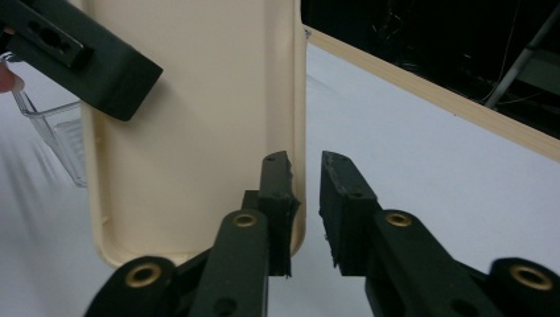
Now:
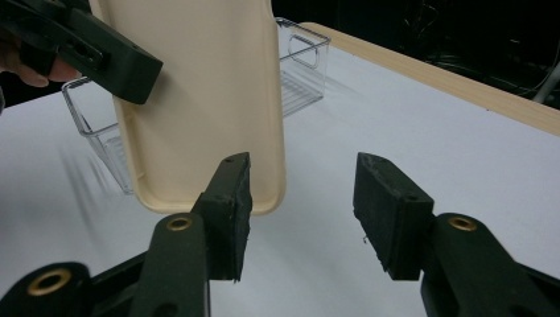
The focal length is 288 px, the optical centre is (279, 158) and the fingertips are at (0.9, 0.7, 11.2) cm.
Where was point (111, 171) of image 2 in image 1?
[60, 158]
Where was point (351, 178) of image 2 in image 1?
[318, 177]
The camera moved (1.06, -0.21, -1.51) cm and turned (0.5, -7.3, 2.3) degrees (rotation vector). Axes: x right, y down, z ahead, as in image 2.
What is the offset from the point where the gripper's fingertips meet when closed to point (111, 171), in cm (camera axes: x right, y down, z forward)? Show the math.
Match in image 1: (60, 158)
Lens distortion: small
Corrected for the turn = (60, 158) rotated by (-0.5, 7.3, -2.3) degrees = (113, 168)
Parallax in y = 168 - 171 = -3 px, too small to triangulate
Estimated depth ~ 24.8 cm
Right of the camera = (x - centre x) * depth / focal length = (111 - 279) * 24.8 / 288 = -14.5 cm
Down from the camera = (y - centre y) * depth / focal length = (171 - 158) * 24.8 / 288 = 1.1 cm
From the fingertips = (right, down, depth) - fingertips = (-14.5, 1.1, 24.8) - (0.9, 0.7, 11.2) = (-15.4, 0.4, 13.6) cm
Between the fingers? no
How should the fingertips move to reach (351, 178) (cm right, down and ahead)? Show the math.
Match in image 1: (318, 177)
Lens distortion: small
Corrected for the turn = (318, 177) rotated by (-0.5, 7.3, -2.3) degrees = (357, 178)
Parallax in x = 357 - 351 = 6 px, too small to triangulate
Estimated depth ~ 26.4 cm
Right of the camera = (x - centre x) * depth / focal length = (351 - 279) * 26.4 / 288 = 6.6 cm
Down from the camera = (y - centre y) * depth / focal length = (178 - 158) * 26.4 / 288 = 1.8 cm
From the fingertips = (right, down, depth) - fingertips = (6.6, 1.8, 26.4) - (0.9, 0.7, 11.2) = (5.7, 1.1, 15.2) cm
Between the fingers? no
